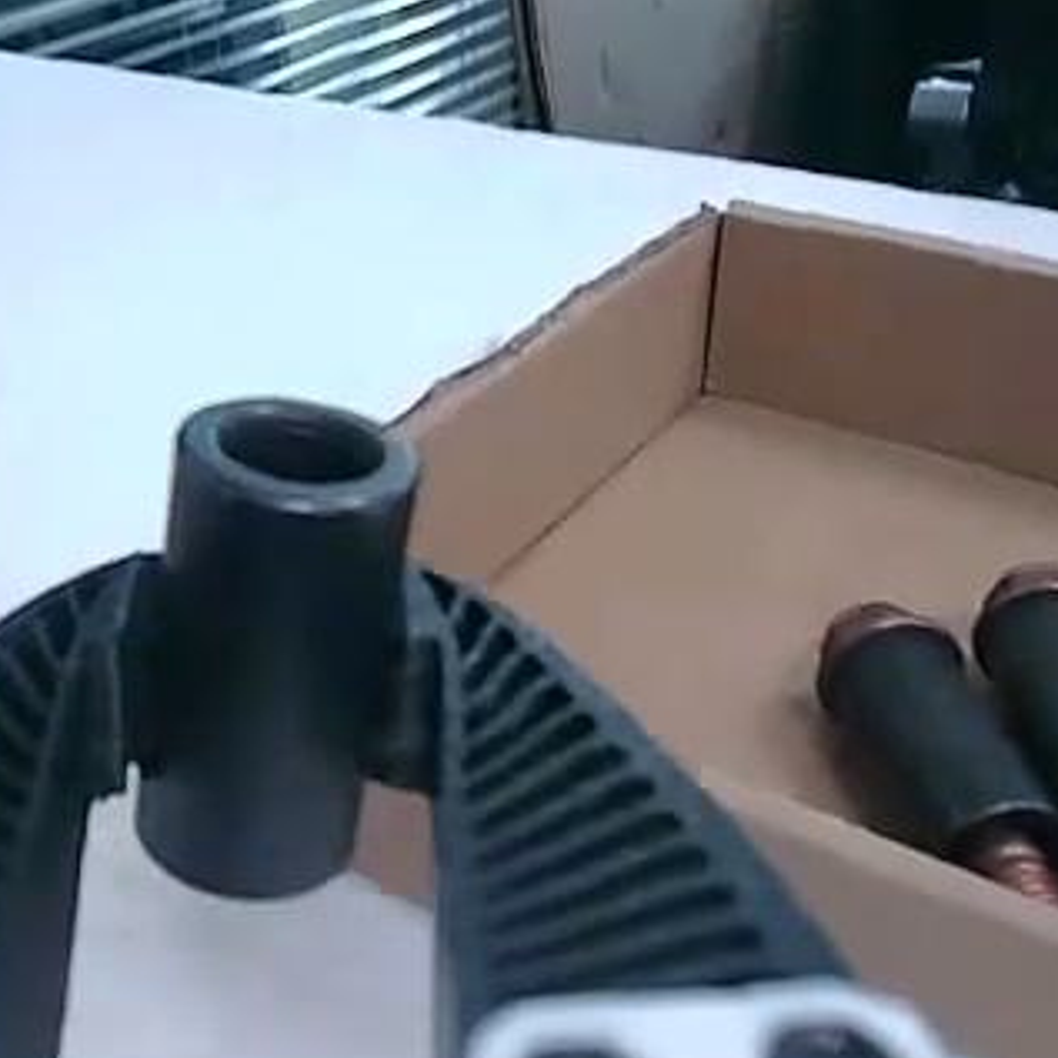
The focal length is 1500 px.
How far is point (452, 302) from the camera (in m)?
0.381
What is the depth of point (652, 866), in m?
0.090
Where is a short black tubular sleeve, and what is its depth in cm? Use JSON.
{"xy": [285, 639], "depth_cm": 11.2}
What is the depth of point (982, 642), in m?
0.225
